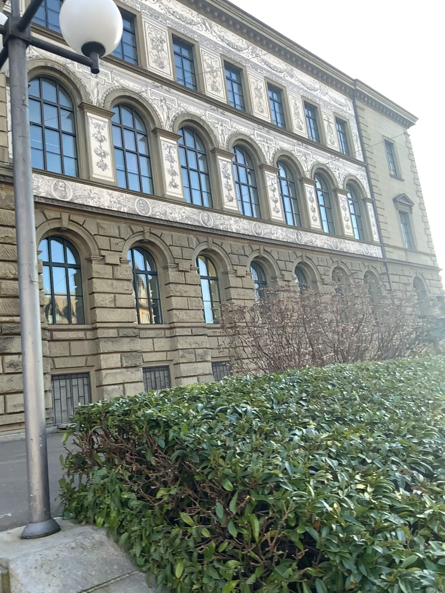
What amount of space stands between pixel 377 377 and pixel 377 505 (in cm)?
161

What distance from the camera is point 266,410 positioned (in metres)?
2.66

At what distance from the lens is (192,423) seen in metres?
2.42

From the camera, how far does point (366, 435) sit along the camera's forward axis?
8.27 ft

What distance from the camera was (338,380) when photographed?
3352 millimetres

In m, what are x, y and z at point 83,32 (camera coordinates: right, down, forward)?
(-1.05, -1.95, 3.74)

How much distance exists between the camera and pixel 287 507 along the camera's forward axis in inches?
76.8

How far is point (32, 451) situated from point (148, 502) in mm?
791

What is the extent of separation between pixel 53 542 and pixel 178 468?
817 millimetres

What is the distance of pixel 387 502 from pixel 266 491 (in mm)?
485

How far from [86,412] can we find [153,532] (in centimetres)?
101

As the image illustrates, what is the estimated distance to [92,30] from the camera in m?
3.74

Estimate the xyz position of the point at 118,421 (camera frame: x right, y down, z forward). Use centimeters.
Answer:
(-59, 75, 281)

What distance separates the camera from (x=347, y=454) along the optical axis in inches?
91.0

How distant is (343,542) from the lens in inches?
70.2

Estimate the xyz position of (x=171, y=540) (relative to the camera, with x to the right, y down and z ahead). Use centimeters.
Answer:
(-23, 115, 228)

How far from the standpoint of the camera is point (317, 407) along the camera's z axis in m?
2.77
